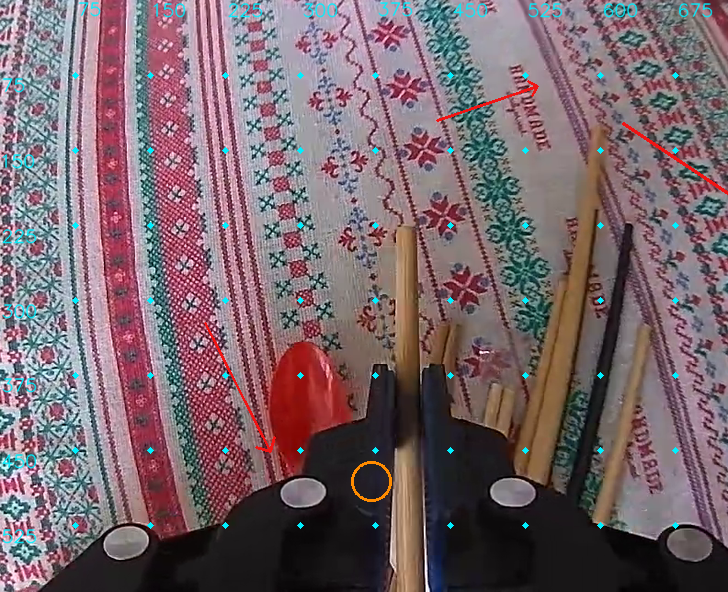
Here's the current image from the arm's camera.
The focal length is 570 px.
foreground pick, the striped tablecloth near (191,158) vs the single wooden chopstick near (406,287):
the single wooden chopstick
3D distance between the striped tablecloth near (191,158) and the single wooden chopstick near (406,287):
4.8 inches
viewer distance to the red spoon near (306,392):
7.6 inches
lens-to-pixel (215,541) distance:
2.8 inches
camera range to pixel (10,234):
8.4 inches
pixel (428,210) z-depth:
8.6 inches
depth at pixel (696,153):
8.9 inches
